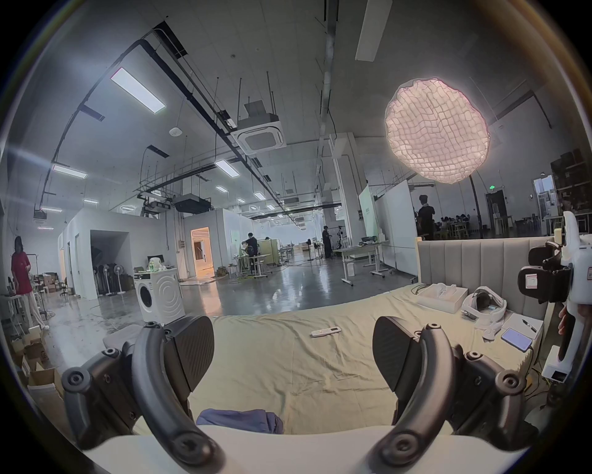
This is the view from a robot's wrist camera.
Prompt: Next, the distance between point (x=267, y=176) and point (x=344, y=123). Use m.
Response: Roughly 4.189 metres.

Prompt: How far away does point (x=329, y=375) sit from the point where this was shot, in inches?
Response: I'd estimate 19.8 inches.

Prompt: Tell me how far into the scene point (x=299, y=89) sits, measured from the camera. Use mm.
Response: Estimated at 3800 millimetres.

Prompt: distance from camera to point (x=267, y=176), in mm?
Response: Maybe 7862 millimetres.

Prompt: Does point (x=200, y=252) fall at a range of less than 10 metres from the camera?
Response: Yes.

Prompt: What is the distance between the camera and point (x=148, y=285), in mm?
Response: It's about 1906 millimetres away.

